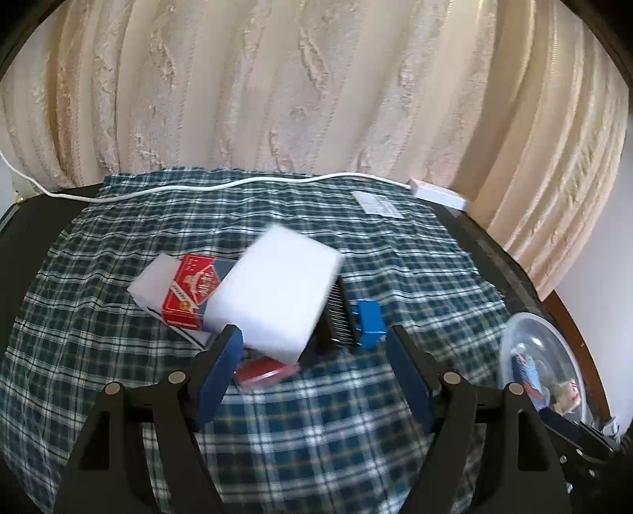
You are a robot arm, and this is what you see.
distance the red-and-white box located at (198, 277) to the plaid cloth located at (328, 439) ... 149 mm.
the white foam block located at (275, 291)_width ... 59 mm.
estimated depth of the white foam block located at (275, 291) ... 135 mm.
